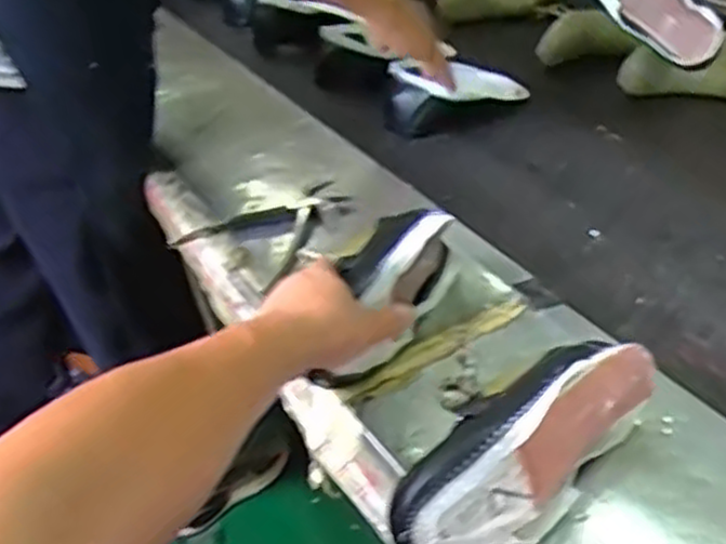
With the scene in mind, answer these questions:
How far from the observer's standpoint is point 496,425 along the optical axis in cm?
49.5

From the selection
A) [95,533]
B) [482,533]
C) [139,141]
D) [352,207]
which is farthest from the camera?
[139,141]

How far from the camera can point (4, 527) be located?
13.23 inches

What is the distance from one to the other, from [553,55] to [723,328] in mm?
617

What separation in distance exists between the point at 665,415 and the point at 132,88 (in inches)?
27.03

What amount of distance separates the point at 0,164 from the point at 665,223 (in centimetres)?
76.7

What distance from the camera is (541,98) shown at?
1.205m

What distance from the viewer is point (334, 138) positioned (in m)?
1.099

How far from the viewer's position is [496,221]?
2.998 ft

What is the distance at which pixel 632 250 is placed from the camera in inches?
33.92

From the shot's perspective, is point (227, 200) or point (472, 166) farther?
point (472, 166)

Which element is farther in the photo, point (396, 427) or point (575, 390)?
point (396, 427)

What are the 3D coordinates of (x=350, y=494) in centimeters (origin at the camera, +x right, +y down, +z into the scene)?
(-1.0, 17.5, 62.4)

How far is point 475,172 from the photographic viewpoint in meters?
1.025

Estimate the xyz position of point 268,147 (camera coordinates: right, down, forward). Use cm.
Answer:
(-11.8, -15.3, 108.5)

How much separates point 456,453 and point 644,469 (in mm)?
166

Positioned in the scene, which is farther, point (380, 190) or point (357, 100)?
point (357, 100)

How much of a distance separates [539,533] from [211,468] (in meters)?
0.232

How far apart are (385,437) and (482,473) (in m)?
0.164

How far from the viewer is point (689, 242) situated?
0.854 metres

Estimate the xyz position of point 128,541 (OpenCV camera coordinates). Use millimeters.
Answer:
(-109, 125, 369)

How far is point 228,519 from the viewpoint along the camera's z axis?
1.438 meters

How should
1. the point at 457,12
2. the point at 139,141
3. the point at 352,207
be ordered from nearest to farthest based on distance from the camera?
the point at 352,207
the point at 139,141
the point at 457,12
